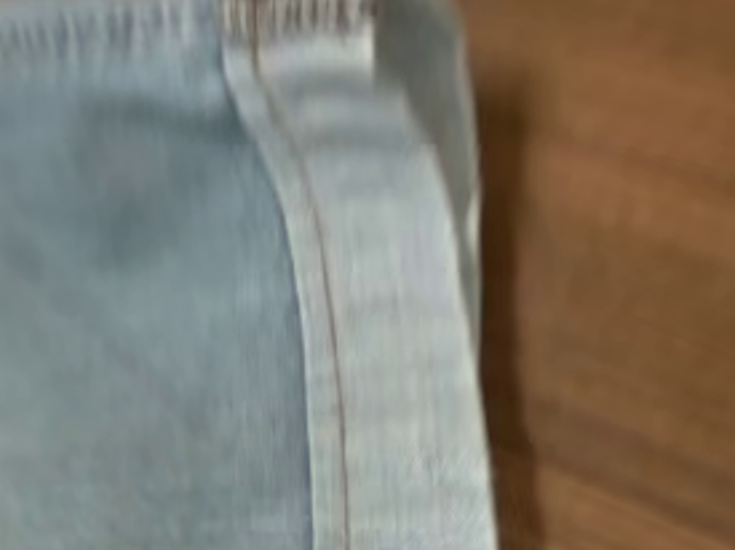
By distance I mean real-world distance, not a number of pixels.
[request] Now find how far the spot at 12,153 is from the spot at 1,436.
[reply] 6.5 centimeters
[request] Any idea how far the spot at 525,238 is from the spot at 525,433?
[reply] 4.1 centimeters
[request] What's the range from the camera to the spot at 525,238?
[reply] 18.3 centimeters
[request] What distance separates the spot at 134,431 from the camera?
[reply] 18.2 centimeters
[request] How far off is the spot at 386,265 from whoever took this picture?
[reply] 16.9 centimeters
